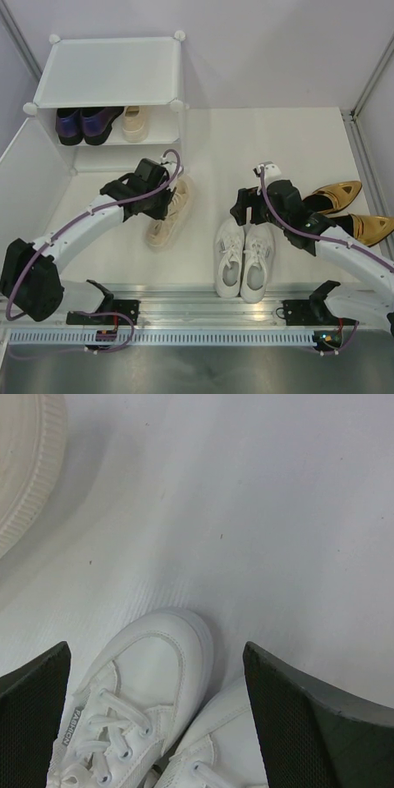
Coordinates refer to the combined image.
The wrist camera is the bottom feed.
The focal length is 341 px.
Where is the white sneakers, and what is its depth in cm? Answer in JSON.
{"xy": [135, 680], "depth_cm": 23.0}
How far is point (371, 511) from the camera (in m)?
0.246
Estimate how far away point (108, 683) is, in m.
0.233
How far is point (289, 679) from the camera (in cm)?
10.0
